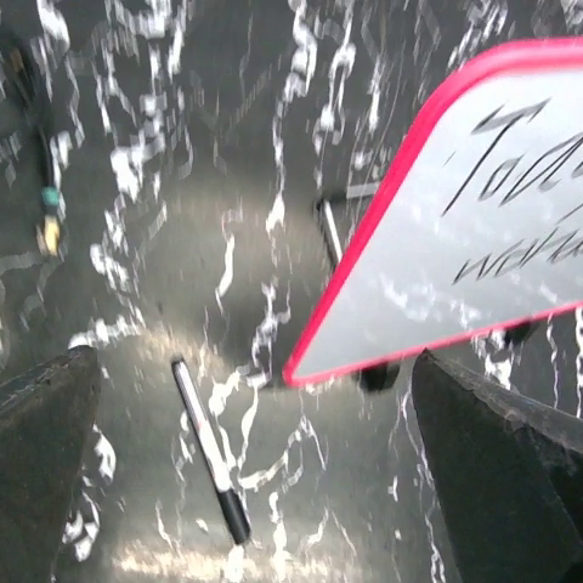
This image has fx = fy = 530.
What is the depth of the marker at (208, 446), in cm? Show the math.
Real size ≈ 14.1 cm
Edge pixels: (175, 357), (244, 541)
Size in the image = √((244 - 175)² + (541 - 357)²) = 197 px
Depth = focal length · real size / size in the image = 530 · 14.1 / 197 = 37.9 cm
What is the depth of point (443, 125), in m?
0.19
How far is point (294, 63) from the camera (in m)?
0.48
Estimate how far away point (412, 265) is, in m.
0.29
